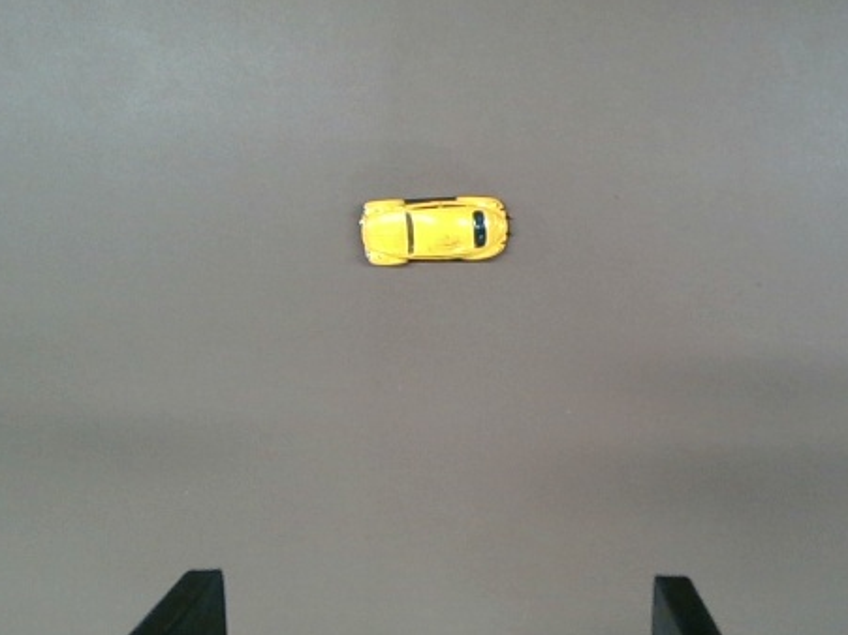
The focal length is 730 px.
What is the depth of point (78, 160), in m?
0.543
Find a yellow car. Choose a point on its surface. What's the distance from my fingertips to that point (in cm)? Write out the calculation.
Where the fingertips would meet: pixel (445, 590), depth ≈ 16.4 cm
Yellow car: pixel (465, 228), depth ≈ 51.7 cm
Ahead = object depth − fingertip depth = 51.7 − 16.4 = 35.3 cm
Right of the fingertips ≈ -0.9 cm
Down from the fingertips ≈ -12.9 cm
Straight-line distance = √(ahead² + right² + down²) = √(35.3² + (-0.9)² + (-12.9)²) = 37.6 cm
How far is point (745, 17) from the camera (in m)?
0.528
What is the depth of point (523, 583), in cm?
60.5
